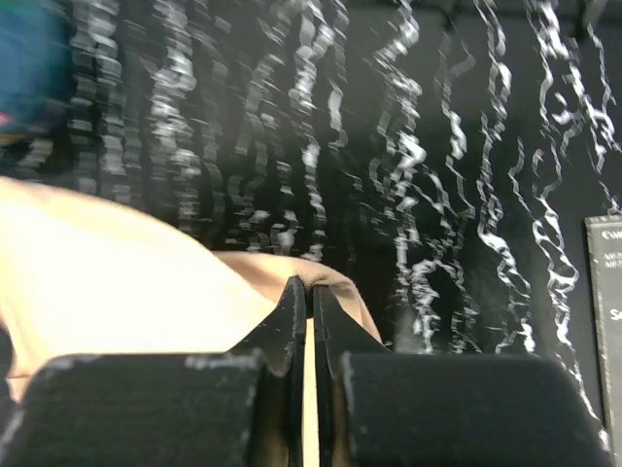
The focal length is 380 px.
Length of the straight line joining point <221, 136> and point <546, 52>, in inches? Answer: Approximately 16.0 inches.
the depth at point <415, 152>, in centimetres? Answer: Approximately 45.0 centimetres.
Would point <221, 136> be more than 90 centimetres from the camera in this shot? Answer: Nope.
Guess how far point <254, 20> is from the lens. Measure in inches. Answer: Approximately 20.7 inches.
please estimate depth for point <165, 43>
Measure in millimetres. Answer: Approximately 567 millimetres.
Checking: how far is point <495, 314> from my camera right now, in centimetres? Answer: Approximately 41.3 centimetres.
